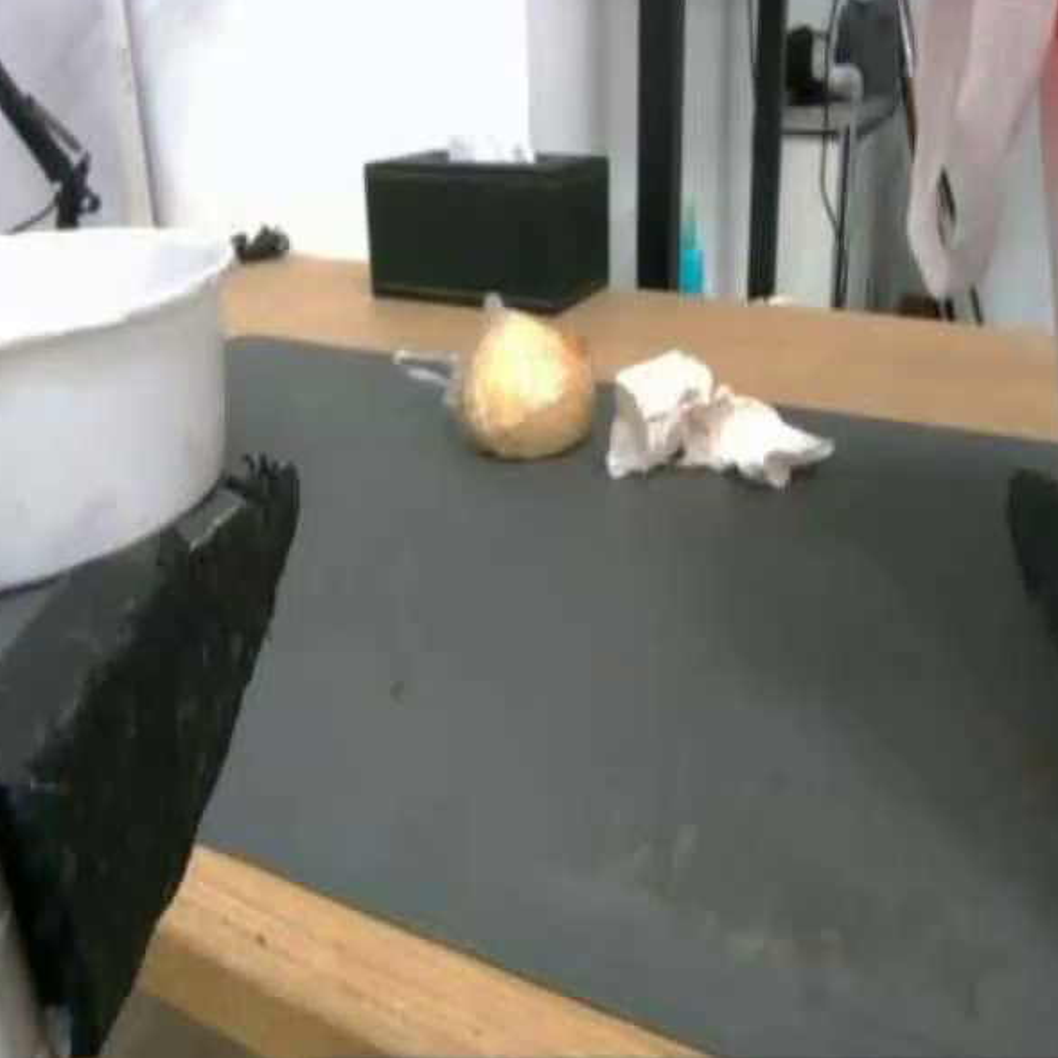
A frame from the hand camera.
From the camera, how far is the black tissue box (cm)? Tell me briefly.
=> That's 78.0 cm.
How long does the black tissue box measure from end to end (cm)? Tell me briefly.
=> Probably 22.7 cm.
